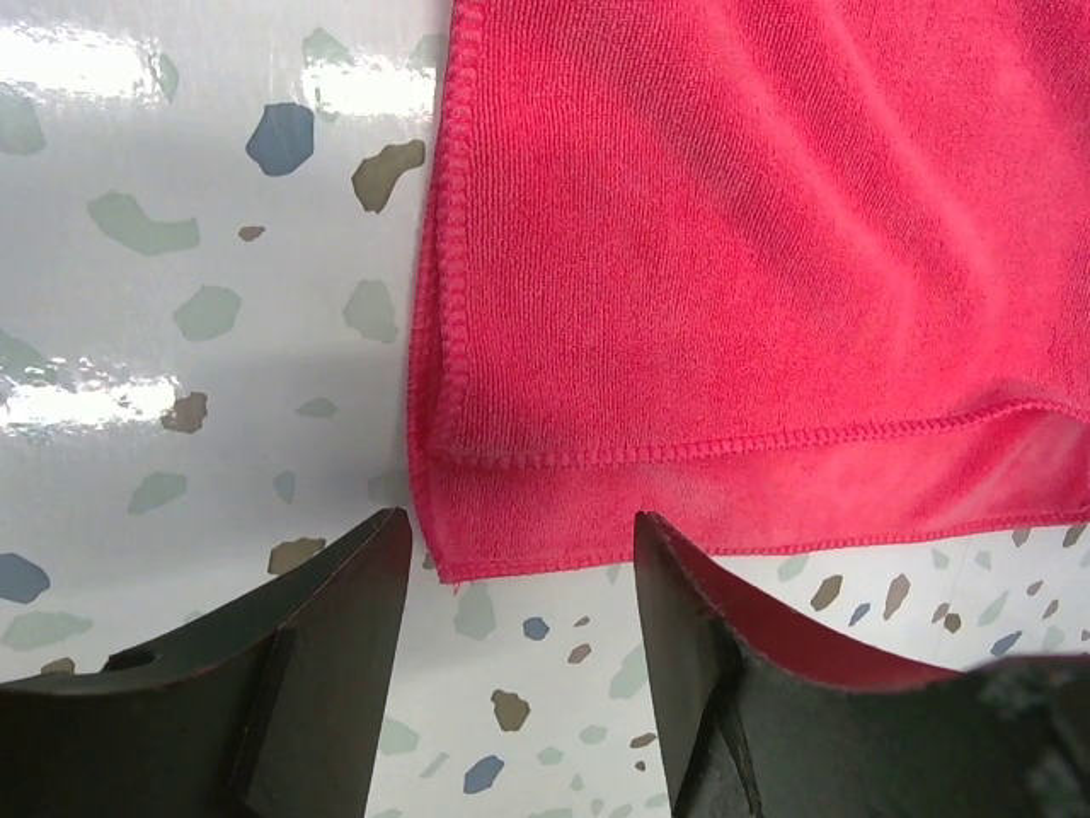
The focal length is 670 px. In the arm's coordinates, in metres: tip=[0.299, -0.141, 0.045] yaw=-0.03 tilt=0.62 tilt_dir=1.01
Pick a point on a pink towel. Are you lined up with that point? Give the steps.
Pink towel: pixel (755, 285)
Spot straight below the gripper: (483, 471)
Gap right in the picture ≈ 0.080 m
Gap up in the picture ≈ 0.046 m
Picture right, in the arm's axes = (cos(yaw), sin(yaw)) = (cos(-0.03), sin(-0.03)) = (1.000, -0.030)
Picture up, in the arm's axes = (-sin(yaw), cos(yaw)) = (0.030, 1.000)
Move = gap right · picture right + gap up · picture up = 0.080 · (1.000, -0.030) + 0.046 · (0.030, 1.000) = (0.081, 0.044) m
New position = tip + move = (0.299, -0.141) + (0.081, 0.044) = (0.380, -0.097) m
Distance to move = √(0.081² + 0.044²) = 0.092 m
Lined up (within 0.02 m)? 0.092 ≥ 0.02, so no
